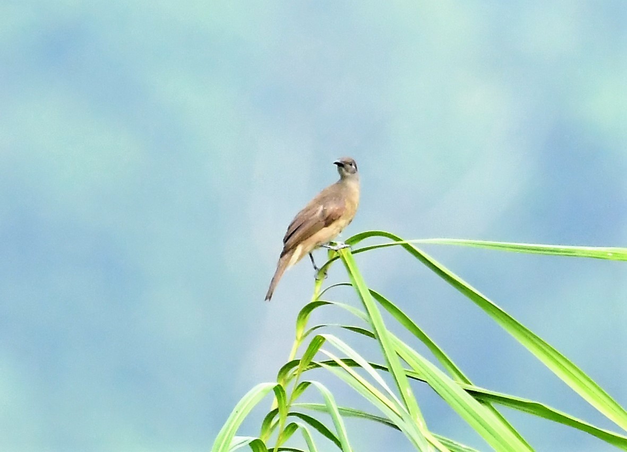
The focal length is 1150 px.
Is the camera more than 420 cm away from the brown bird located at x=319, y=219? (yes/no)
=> No
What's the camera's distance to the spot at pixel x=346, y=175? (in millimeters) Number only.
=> 1811
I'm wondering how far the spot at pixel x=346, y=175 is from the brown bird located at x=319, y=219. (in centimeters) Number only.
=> 15.1
